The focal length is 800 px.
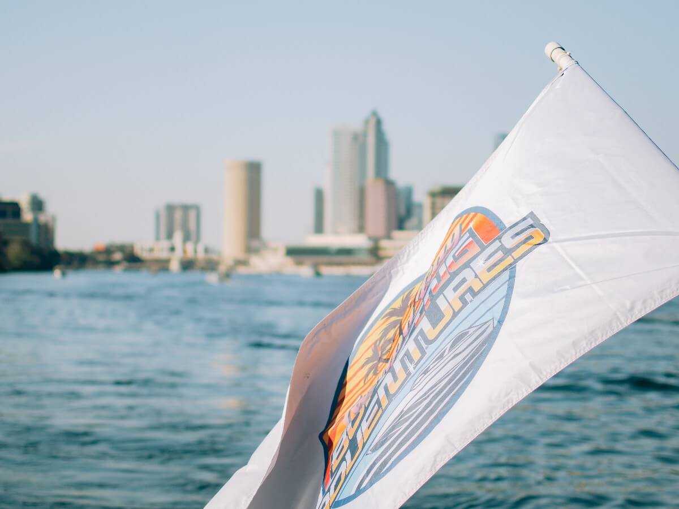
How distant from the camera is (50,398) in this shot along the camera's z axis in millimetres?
12734

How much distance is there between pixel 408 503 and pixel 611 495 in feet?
6.21

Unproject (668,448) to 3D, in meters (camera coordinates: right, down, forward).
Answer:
(3.79, 2.24, 9.23)

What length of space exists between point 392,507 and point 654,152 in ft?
3.81

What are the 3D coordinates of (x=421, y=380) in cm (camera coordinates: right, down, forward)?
(24, 36, 229)

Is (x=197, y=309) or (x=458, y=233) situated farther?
(x=197, y=309)

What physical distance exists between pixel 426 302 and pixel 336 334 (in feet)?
1.81

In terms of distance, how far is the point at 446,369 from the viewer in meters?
2.21

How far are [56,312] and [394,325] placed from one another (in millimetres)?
38369

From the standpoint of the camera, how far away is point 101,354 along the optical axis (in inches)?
794

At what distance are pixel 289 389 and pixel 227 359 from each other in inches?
678

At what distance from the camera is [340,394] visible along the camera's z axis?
2.85 meters

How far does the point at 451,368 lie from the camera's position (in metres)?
2.21

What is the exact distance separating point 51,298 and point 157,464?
158 ft

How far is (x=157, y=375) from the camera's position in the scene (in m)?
16.1

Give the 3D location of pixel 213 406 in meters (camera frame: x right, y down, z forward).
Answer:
(-1.93, 2.32, 12.22)

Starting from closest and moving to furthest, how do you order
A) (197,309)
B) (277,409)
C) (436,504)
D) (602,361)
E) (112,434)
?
(436,504), (112,434), (277,409), (602,361), (197,309)

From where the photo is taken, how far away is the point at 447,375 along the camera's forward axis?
2.20 meters

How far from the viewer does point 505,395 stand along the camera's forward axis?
2.03 meters

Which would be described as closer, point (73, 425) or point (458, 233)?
point (458, 233)

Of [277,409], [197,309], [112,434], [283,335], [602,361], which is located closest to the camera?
[112,434]

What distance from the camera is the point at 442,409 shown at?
84.5 inches

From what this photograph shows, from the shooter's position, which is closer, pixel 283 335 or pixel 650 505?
pixel 650 505
